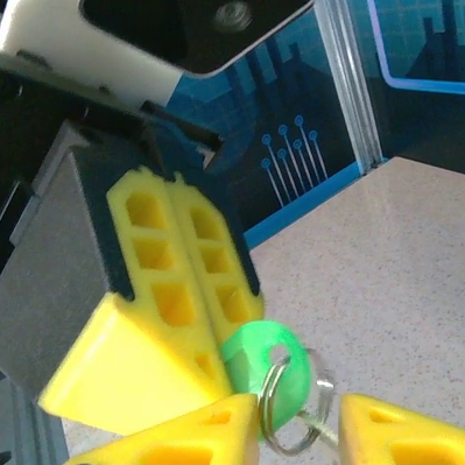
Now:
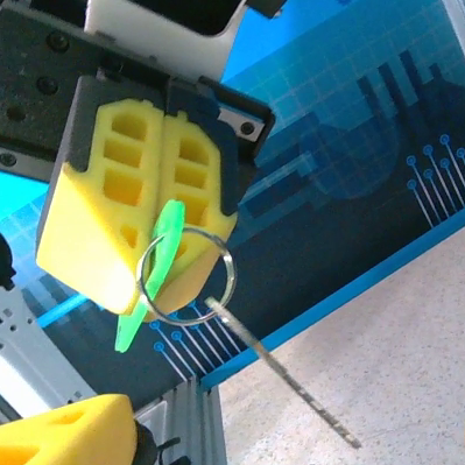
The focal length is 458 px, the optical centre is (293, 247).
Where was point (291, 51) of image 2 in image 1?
hidden
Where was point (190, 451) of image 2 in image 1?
[23, 462]
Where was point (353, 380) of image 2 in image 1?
hidden
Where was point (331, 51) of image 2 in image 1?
hidden
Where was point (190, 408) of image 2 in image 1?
[18, 410]
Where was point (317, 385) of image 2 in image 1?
hidden
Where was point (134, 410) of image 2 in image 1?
out of view
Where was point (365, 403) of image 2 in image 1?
hidden
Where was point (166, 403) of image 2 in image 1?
out of view
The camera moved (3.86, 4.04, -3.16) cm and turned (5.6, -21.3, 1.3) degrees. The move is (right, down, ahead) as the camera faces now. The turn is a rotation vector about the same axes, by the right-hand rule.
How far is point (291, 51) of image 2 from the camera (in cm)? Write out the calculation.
Same point in image 1: hidden, so can't triangulate
Depth by eye ≈ 73.6 cm
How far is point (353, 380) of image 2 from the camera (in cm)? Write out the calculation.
Same point in image 1: hidden, so can't triangulate
Depth by eye ≈ 59.4 cm
